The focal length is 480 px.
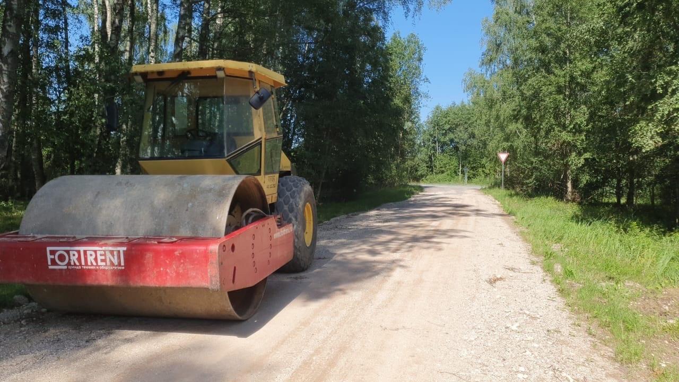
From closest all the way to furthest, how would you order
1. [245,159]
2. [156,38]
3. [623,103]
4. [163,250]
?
[163,250] < [245,159] < [623,103] < [156,38]

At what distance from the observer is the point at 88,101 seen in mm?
12297

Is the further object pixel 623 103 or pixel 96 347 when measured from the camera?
pixel 623 103

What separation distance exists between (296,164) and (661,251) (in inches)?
514

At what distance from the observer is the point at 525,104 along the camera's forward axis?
2059 cm

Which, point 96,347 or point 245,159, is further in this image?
point 245,159

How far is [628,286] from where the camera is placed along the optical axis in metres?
6.64

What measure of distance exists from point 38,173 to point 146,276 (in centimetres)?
1557

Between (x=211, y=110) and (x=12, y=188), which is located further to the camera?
(x=12, y=188)

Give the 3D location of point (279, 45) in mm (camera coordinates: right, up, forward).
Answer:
(-2181, 5257, 17234)

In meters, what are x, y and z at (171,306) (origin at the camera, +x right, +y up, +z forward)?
(-1.56, -1.08, 4.43)

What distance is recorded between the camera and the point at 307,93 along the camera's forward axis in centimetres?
1852

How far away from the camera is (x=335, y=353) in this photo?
4066mm

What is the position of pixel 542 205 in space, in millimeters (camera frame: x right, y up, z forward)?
(8311, -576, 19484)

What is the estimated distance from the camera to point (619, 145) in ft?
44.0

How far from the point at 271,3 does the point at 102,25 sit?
5734mm

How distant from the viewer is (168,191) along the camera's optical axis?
4543 mm

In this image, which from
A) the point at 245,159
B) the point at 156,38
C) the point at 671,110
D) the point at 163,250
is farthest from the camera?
the point at 156,38

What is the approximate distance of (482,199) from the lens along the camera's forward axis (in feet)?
82.9

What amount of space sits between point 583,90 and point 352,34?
9.05 meters

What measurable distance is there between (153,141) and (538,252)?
698cm

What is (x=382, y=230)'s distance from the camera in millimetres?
11883

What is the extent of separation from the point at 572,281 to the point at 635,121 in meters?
6.02
